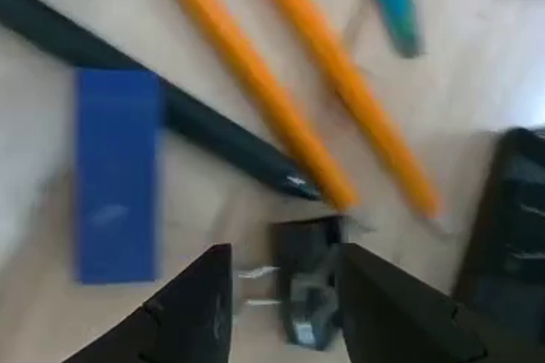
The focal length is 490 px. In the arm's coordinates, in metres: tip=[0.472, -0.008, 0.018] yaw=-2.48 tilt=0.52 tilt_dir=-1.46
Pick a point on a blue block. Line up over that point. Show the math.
Blue block: pixel (116, 176)
Going straight down, the gripper lands at: (260, 263)
Error right in the picture: about -0.039 m
Error up in the picture: about 0.022 m
Picture right, in the arm's axes = (cos(yaw), sin(yaw)) = (cos(-2.48), sin(-2.48)) = (-0.789, -0.614)
Picture up, in the arm's axes = (-sin(yaw), cos(yaw)) = (0.614, -0.789)
Move = error right * picture right + error up * picture up = -0.039 * (-0.789, -0.614) + 0.022 * (0.614, -0.789) = (0.044, 0.007) m
Goal = tip + move = (0.472, -0.008) + (0.044, 0.007) = (0.516, -0.001) m
Distance to move = sqrt(0.044^2 + 0.007^2) = 0.045 m
Lined up already (within 0.02 m)? 0.045 >= 0.02, so no
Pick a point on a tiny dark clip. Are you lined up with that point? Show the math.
Tiny dark clip: pixel (307, 287)
Going straight down, the gripper lands at: (260, 263)
Error right in the picture: about 0.011 m
Error up in the picture: about -0.006 m
Picture right, in the arm's axes = (cos(yaw), sin(yaw)) = (cos(-2.48), sin(-2.48)) = (-0.789, -0.614)
Picture up, in the arm's axes = (-sin(yaw), cos(yaw)) = (0.614, -0.789)
Move = error right * picture right + error up * picture up = 0.011 * (-0.789, -0.614) + (-0.006) * (0.614, -0.789) = (-0.012, -0.002) m
Goal = tip + move = (0.472, -0.008) + (-0.012, -0.002) = (0.460, -0.010) m
Distance to move = sqrt((-0.012)^2 + (-0.002)^2) = 0.012 m
Lined up (within 0.02 m)? 0.012 < 0.02, so yes
